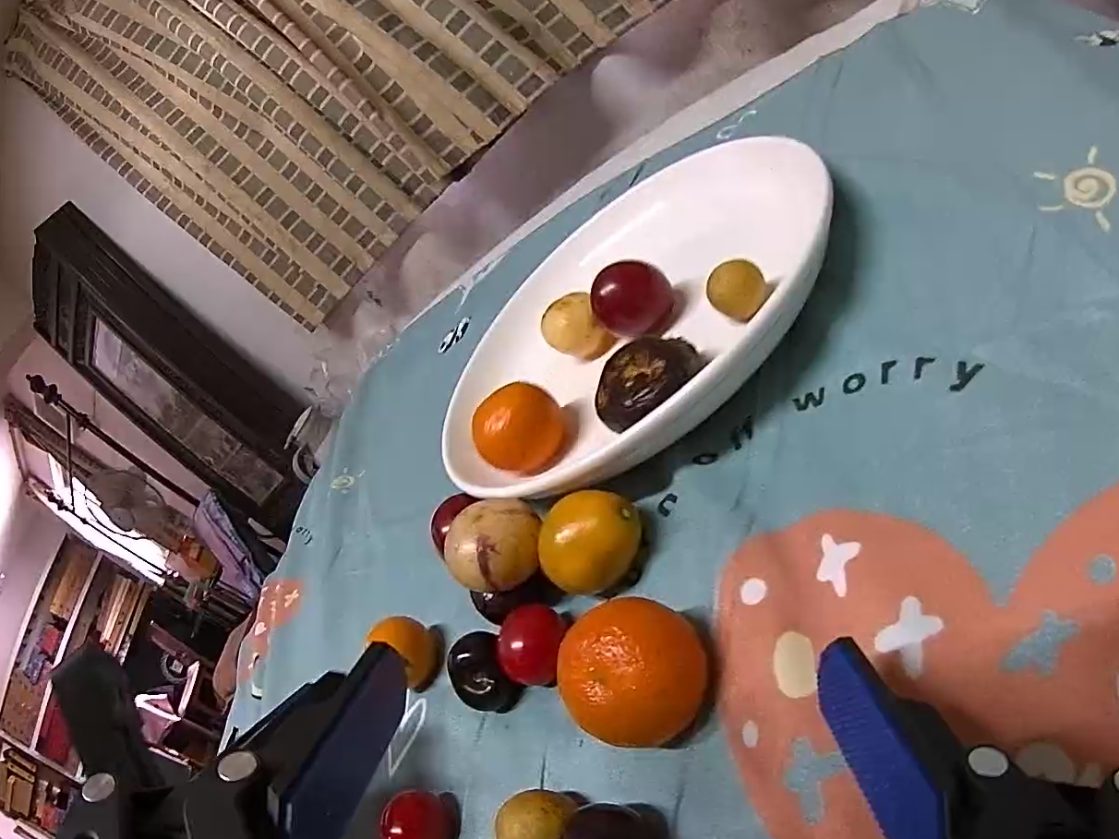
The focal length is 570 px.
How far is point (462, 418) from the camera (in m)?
0.339
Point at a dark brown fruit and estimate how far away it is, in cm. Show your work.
Location: (646, 371)
Edges: (596, 411), (684, 341)
Size in pixels = √((684 - 596)² + (411 - 341)²) = 112 px
Real size ≈ 4.6 cm
Depth = focal length · real size / size in pixels = 570 · 4.6 / 112 = 23.4 cm
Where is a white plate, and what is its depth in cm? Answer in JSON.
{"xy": [759, 200], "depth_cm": 27.2}
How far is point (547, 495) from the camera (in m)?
0.222
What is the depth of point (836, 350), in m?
0.199
